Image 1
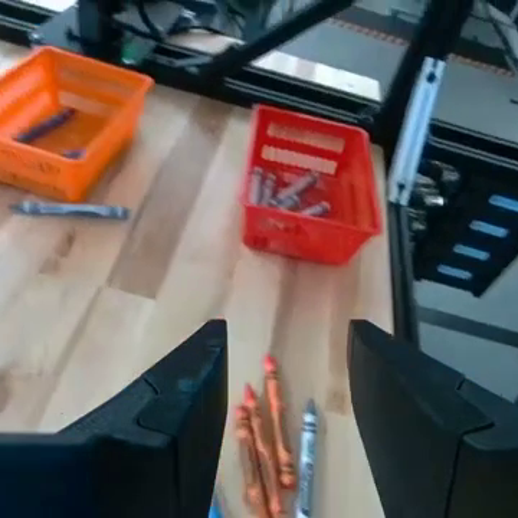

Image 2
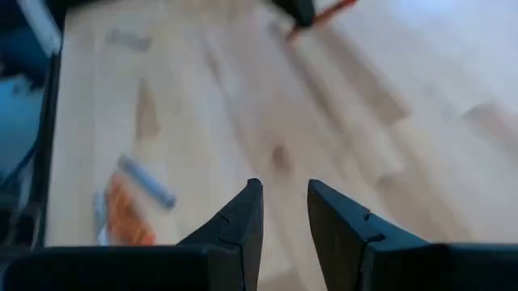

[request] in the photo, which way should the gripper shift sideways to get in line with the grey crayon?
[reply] left
